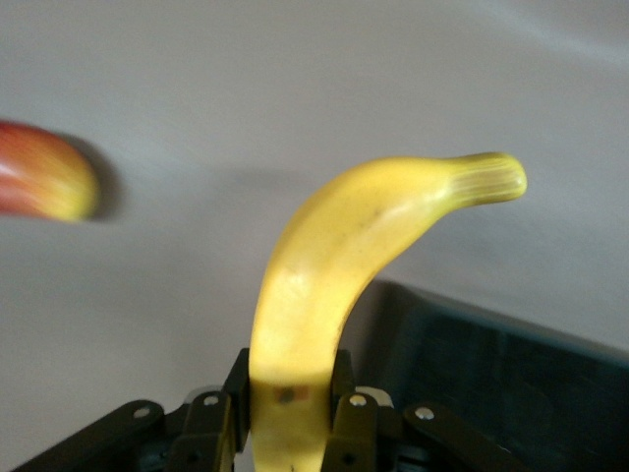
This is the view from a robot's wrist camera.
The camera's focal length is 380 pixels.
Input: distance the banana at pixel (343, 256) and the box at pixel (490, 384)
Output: 27.6 centimetres
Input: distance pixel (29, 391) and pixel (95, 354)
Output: 6.2 centimetres
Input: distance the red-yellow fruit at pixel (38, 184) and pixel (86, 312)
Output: 10.9 centimetres
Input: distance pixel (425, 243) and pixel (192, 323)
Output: 19.9 centimetres
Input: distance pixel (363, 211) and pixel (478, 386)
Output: 27.4 centimetres
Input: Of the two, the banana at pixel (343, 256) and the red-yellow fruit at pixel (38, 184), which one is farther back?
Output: the red-yellow fruit
